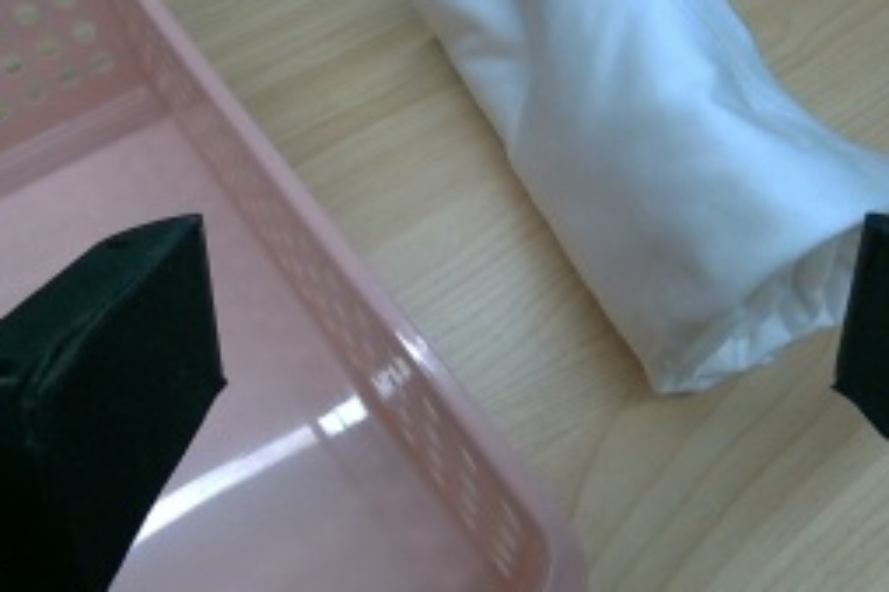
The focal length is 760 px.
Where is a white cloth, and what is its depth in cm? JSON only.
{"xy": [701, 190], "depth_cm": 18.8}
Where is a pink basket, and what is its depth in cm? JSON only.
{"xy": [358, 541], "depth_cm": 22.5}
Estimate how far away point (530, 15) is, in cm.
25.7
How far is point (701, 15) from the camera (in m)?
0.21
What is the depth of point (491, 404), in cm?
24.9
